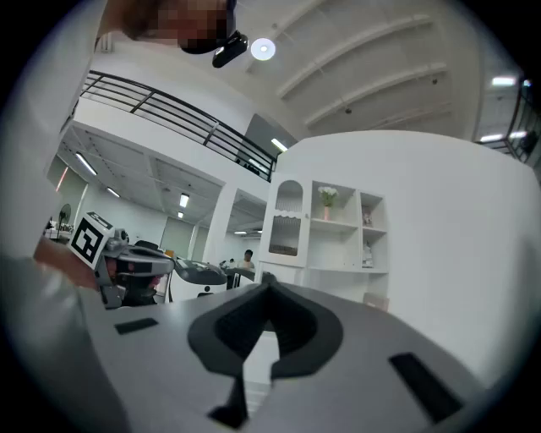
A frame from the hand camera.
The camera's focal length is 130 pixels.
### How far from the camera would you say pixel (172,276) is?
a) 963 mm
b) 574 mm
a)

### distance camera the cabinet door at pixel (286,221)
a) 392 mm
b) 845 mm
b)

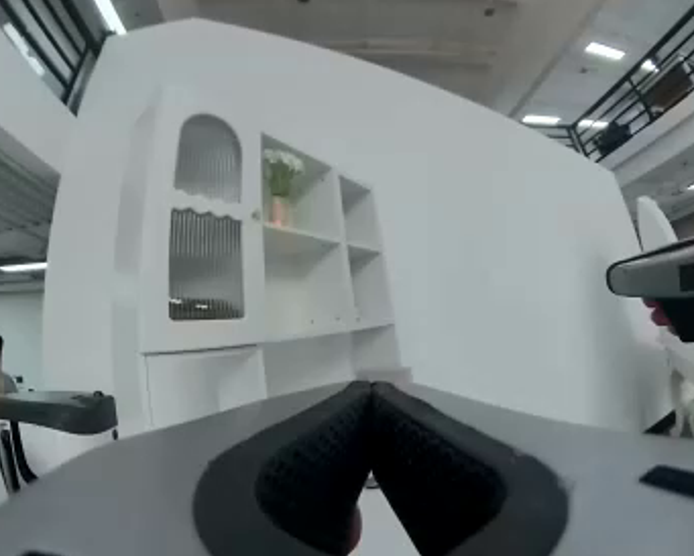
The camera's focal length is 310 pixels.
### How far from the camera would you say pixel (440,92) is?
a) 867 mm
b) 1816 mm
b)

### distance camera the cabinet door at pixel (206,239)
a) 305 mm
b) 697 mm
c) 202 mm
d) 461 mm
b)

